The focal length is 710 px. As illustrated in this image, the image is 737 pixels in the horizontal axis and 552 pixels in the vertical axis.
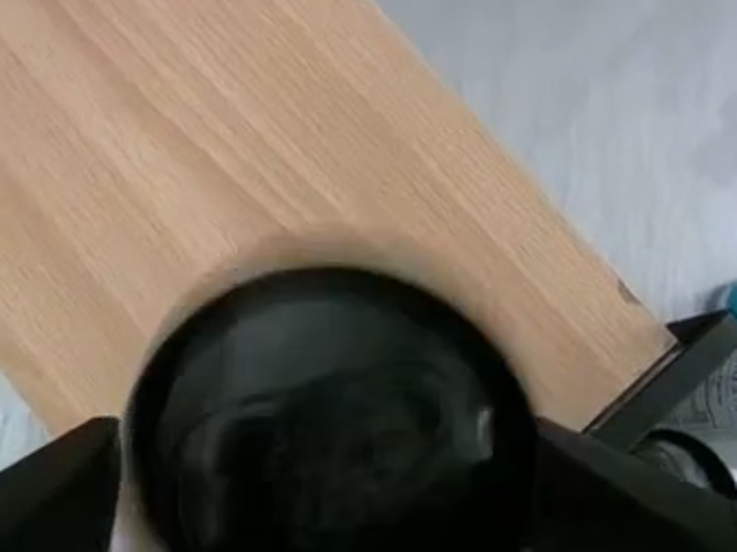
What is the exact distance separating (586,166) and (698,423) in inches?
7.99

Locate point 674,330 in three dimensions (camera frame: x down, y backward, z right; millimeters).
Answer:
(21, -280, 109)

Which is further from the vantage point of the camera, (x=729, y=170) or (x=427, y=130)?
(x=729, y=170)

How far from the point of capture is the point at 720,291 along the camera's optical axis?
0.461 m

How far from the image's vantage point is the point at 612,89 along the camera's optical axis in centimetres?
48.3

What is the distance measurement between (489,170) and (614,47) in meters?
0.257

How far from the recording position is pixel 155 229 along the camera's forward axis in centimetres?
24.8

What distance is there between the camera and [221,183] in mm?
258

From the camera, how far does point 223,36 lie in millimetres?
273

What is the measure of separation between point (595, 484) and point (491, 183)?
0.203 meters

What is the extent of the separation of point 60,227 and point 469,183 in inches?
5.96

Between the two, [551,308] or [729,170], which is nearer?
[551,308]

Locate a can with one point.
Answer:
(331, 447)

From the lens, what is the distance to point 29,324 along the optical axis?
23.0 cm

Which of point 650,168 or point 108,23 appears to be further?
point 650,168

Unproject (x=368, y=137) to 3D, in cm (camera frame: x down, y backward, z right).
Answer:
(-5.2, -27.5, -0.2)

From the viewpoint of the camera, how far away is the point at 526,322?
270mm

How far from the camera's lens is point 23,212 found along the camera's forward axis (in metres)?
0.239
